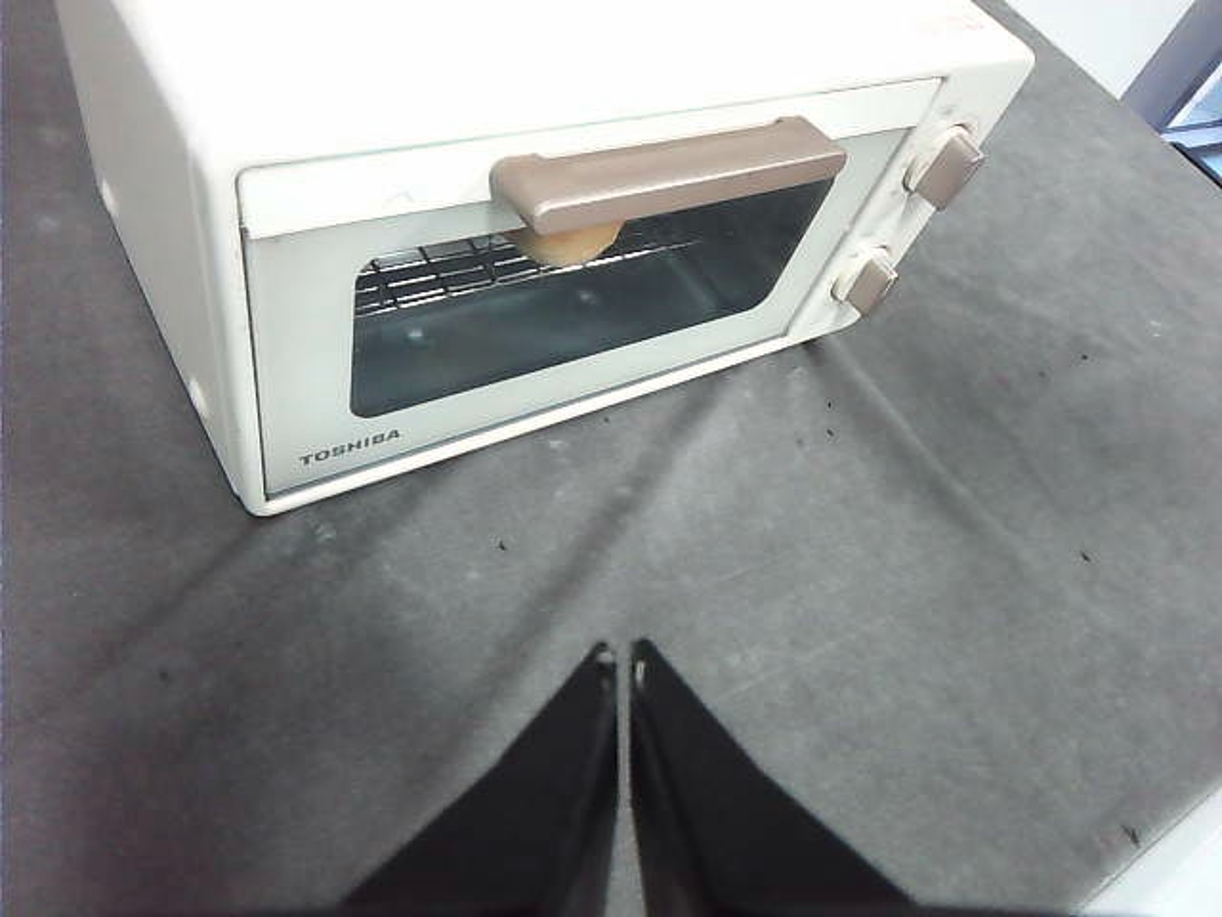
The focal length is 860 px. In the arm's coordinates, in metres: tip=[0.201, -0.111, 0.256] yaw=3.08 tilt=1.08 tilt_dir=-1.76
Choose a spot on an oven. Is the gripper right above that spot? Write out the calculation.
Oven: pixel (210, 249)
Spot straight below the gripper: below the picture
Error right in the picture ≈ -0.107 m
Error up in the picture ≈ 0.137 m
Picture right, in the arm's axes = (cos(yaw), sin(yaw)) = (cos(3.08), sin(3.08)) = (-0.998, 0.062)
Picture up, in the arm's axes = (-sin(yaw), cos(yaw)) = (-0.062, -0.998)
Move = error right · picture right + error up · picture up = -0.107 · (-0.998, 0.062) + 0.137 · (-0.062, -0.998) = (0.098, -0.143) m
Goal = tip + move = (0.201, -0.111) + (0.098, -0.143) = (0.299, -0.254) m
Distance to move = √(0.098² + (-0.143)²) = 0.173 m
Lined up (within 0.02 m)? 0.173 ≥ 0.02, so no
